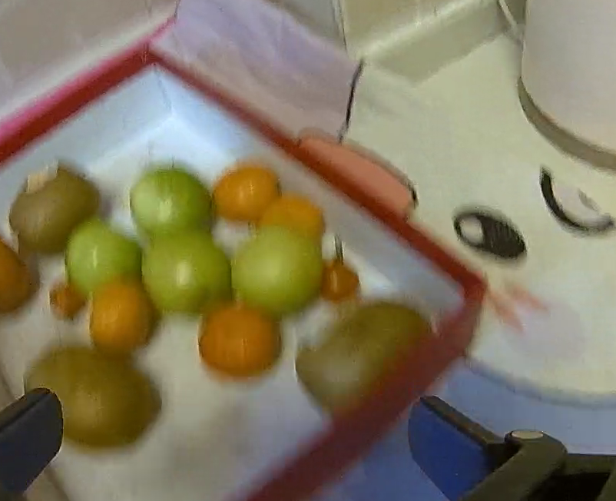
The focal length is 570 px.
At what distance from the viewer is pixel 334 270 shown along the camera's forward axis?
1.010ft

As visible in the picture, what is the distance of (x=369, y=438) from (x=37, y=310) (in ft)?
0.748

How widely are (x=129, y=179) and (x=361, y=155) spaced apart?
6.60 inches

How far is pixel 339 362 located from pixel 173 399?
0.338ft

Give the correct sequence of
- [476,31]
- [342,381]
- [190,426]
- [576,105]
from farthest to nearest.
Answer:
[476,31], [576,105], [190,426], [342,381]

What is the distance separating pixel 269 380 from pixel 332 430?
0.282 ft

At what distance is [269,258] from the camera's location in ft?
0.944

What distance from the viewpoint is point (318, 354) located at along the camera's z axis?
0.836 ft

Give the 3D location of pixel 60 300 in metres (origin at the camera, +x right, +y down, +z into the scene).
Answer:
(-0.150, 0.030, 0.328)

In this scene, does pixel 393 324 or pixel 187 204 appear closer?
pixel 393 324

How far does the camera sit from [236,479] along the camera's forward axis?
0.268m

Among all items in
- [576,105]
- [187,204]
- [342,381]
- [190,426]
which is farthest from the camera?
[576,105]

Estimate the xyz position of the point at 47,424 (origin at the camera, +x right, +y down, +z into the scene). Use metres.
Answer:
(-0.055, 0.037, 0.110)

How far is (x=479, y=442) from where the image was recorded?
0.100m

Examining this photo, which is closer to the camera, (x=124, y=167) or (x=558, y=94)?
(x=558, y=94)

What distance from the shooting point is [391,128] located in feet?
1.276

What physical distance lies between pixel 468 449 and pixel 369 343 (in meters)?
0.147

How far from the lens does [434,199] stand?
1.157 feet

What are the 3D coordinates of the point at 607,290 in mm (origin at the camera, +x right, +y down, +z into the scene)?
(169, 21, 294)

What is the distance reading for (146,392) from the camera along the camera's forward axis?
272 mm

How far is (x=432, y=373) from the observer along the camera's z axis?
265 millimetres

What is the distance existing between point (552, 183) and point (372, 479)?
0.203m

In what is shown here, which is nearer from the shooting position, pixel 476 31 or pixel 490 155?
pixel 490 155
